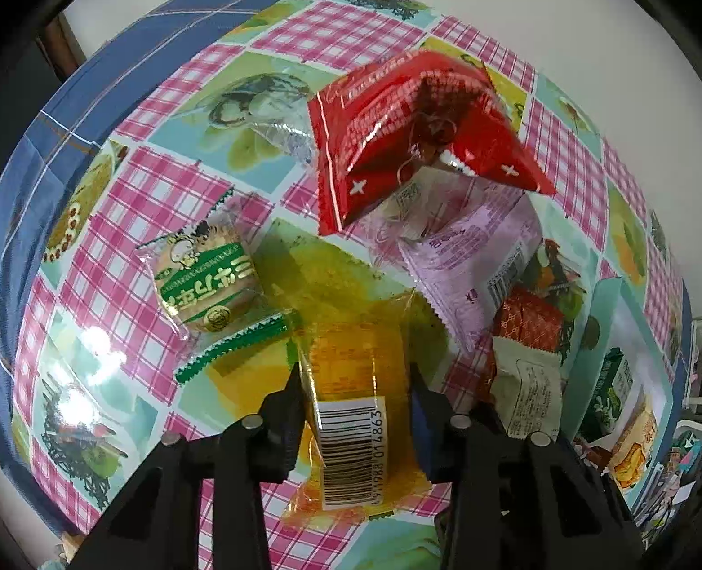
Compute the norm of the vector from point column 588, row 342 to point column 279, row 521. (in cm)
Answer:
Approximately 21.3 cm.
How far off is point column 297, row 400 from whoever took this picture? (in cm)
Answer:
Approximately 9.2 cm.
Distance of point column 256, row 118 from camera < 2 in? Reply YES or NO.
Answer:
NO.
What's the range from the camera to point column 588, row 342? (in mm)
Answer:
Approximately 133 mm.
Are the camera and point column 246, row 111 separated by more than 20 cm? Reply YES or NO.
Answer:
NO.
